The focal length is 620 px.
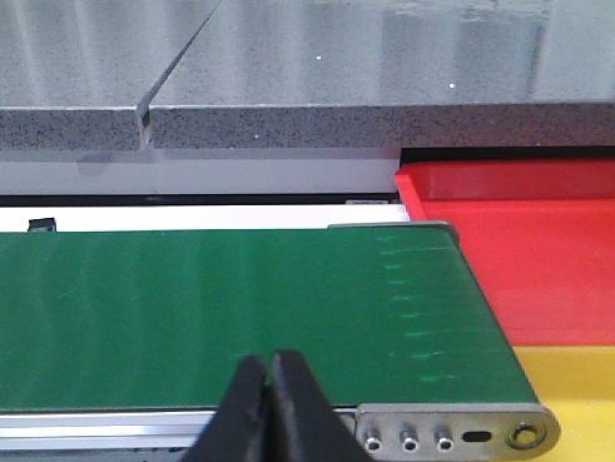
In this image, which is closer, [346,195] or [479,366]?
[479,366]

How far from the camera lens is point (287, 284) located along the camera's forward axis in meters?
0.330

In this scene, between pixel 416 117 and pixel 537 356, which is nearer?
pixel 537 356

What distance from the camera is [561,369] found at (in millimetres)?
348

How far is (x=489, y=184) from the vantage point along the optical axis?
1.845ft

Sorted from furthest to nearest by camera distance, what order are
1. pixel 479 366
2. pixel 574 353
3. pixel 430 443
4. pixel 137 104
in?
pixel 137 104, pixel 574 353, pixel 479 366, pixel 430 443

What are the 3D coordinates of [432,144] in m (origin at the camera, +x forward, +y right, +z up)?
(0.534, 0.106, 0.074)

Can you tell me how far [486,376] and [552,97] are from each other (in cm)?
33.7

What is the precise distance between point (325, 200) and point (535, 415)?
34.8cm

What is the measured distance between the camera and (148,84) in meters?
0.570

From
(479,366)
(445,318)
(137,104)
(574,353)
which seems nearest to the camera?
(479,366)

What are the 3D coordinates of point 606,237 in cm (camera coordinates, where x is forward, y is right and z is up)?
(51.4, 23.8, -0.5)

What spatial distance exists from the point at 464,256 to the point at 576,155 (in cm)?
25.8

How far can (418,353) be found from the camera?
284mm

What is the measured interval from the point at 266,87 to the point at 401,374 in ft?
1.191

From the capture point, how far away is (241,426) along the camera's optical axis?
0.085 metres

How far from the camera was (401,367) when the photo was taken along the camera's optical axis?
0.904ft

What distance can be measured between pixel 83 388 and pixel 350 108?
33.6 centimetres

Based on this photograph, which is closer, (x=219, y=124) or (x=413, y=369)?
(x=413, y=369)

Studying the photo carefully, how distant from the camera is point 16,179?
0.562 m

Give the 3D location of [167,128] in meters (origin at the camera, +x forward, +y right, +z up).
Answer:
(0.521, -0.120, 0.088)

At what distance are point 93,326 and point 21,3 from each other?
0.897 meters

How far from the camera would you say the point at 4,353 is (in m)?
0.278
